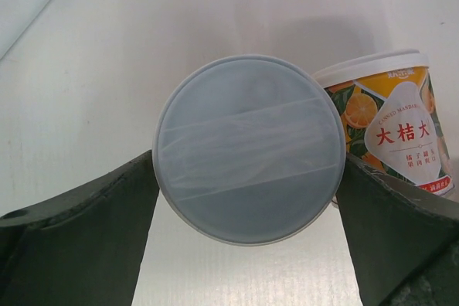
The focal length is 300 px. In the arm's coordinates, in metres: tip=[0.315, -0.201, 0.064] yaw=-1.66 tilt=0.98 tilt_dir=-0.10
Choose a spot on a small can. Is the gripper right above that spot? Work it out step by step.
Small can: at (382, 93)
Where the gripper would land: (245, 158)
Error right in the image: about 0.064 m
Error up in the image: about 0.030 m
Image right, in the arm's axes = (cos(yaw), sin(yaw)) = (cos(-1.66), sin(-1.66)) = (-0.089, -0.996)
Image up, in the arm's axes = (-sin(yaw), cos(yaw)) = (0.996, -0.089)
Move = error right * image right + error up * image up = 0.064 * (-0.089, -0.996) + 0.030 * (0.996, -0.089) = (0.024, -0.066) m
New position = tip + move = (0.315, -0.201) + (0.024, -0.066) = (0.339, -0.267) m
Distance to move = sqrt(0.024^2 + (-0.066)^2) = 0.070 m
Lined up (within 0.02 m)? 0.070 >= 0.02, so no
